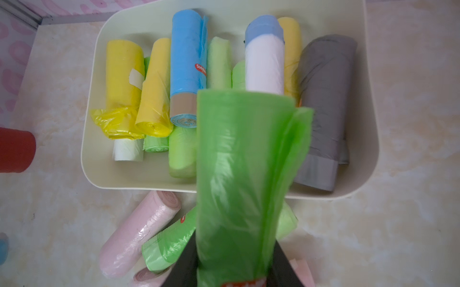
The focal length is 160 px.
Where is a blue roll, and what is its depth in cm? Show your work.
Position in the image: (189, 38)
Edges: (170, 68), (205, 68)
Apparent span = 205 - 170 = 35 px
Actual span ~ 4.5 cm
Distance from the camera = focal length * actual span / apparent span = 160 * 4.5 / 35 = 20.6 cm
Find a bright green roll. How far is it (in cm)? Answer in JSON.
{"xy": [182, 136], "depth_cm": 22.8}
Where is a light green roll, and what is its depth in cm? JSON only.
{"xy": [155, 145], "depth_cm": 24.2}
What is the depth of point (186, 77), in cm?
20.0
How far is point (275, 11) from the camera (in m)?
0.234
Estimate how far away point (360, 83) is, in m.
0.160
